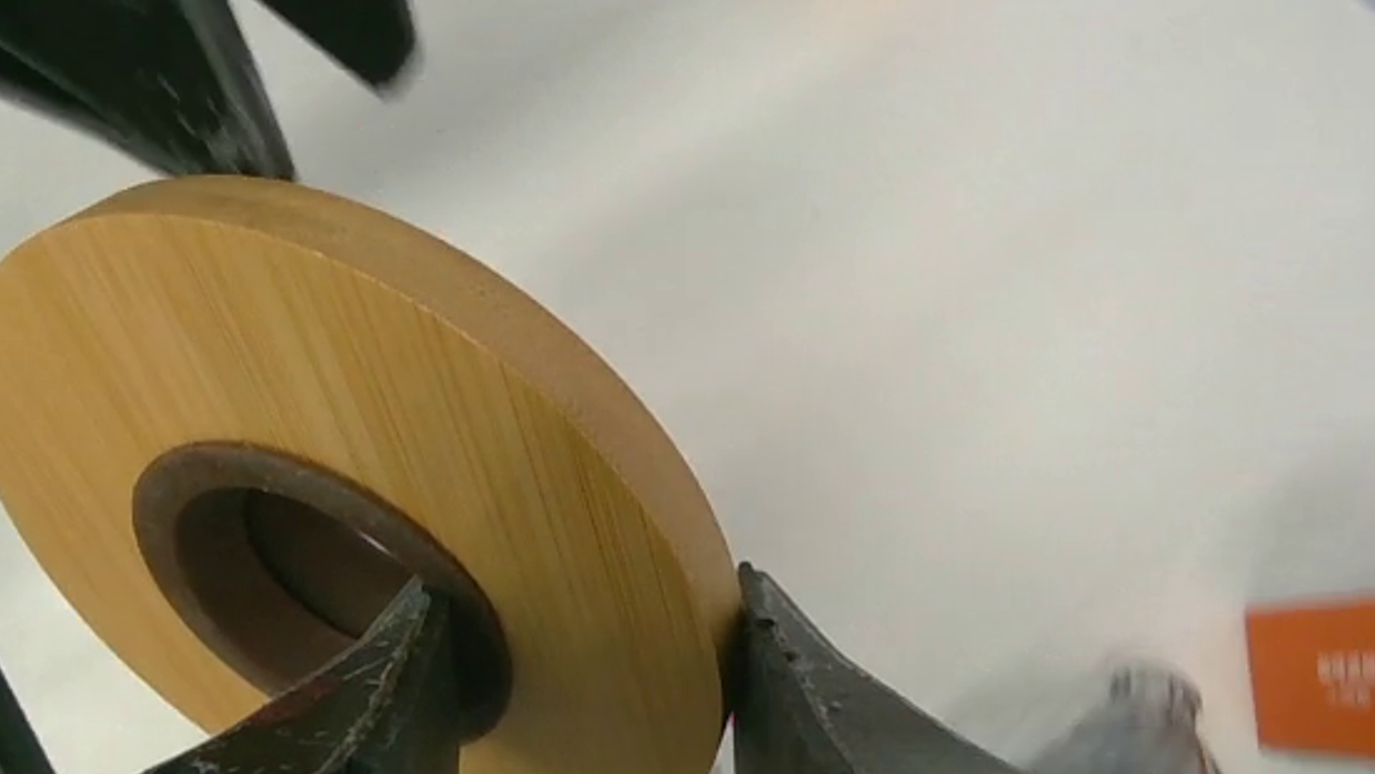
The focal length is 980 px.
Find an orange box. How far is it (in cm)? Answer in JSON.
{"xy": [1343, 672], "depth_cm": 33.2}
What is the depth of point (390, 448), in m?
0.111
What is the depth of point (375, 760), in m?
0.079
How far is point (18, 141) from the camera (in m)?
0.492
